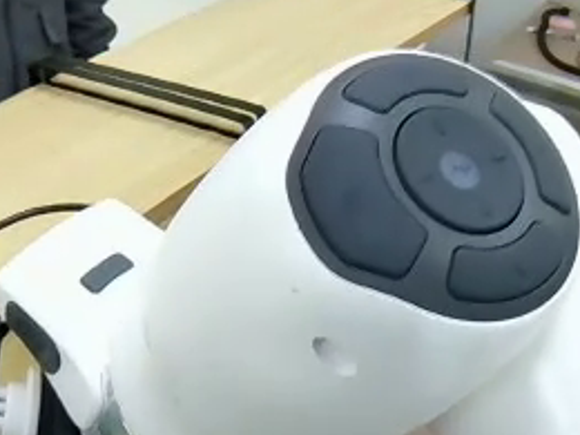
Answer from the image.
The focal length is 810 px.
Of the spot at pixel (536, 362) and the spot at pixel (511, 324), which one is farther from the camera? spot at pixel (536, 362)
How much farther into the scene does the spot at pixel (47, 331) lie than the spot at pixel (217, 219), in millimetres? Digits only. 82
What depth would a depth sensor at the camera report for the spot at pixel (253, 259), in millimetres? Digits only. 176
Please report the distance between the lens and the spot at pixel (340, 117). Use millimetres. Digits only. 173
